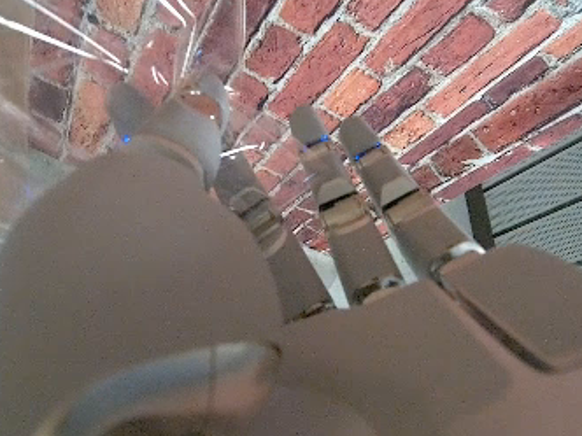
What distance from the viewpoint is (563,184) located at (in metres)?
1.392

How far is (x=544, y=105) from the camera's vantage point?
0.635 meters

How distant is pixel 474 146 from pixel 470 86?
0.476 feet

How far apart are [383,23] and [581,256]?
1.145 metres

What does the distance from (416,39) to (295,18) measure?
165mm

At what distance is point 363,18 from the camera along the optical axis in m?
0.503

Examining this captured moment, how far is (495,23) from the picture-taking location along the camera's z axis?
51.5 cm

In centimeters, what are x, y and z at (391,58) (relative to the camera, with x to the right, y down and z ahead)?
(14.0, -20.6, 55.7)

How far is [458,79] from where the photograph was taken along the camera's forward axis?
1.939 ft

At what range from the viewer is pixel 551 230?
4.502ft

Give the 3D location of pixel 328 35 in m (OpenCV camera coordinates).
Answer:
(0.049, -0.223, 0.525)

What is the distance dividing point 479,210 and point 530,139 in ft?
3.469

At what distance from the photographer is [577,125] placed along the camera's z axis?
638 mm

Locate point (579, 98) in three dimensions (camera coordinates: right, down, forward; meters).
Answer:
(0.432, -0.165, 0.609)

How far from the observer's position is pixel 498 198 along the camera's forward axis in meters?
1.594

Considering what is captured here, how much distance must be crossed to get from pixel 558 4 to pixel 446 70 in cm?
13.9

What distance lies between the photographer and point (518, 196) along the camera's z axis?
1.522m
